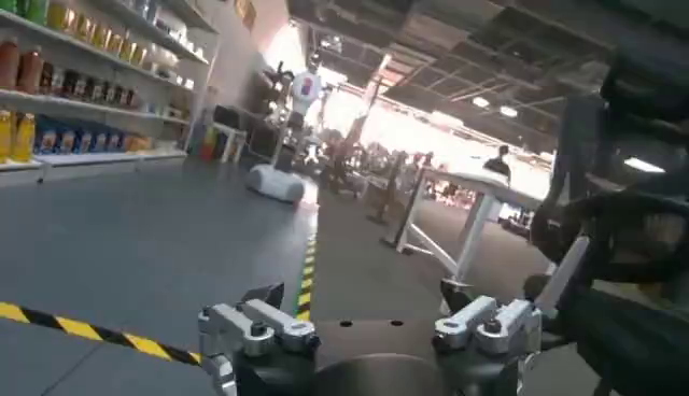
Question: Check whether the spot at pixel column 177, row 334 lies at a greater depth than the spot at pixel column 376, row 301.
Answer: No

Question: Is the spot at pixel column 575, row 254 more distant from the camera than 0.3 meters?
Answer: Yes

Question: How far is the spot at pixel column 338, row 311 from where the picture was taken? Tell me briefly.
Answer: The depth is 1.610 meters.

Question: Between the spot at pixel column 596, row 215 and the spot at pixel column 264, row 280, which is further from where the shot was taken? Tell me briefly.
Answer: The spot at pixel column 264, row 280 is further away.

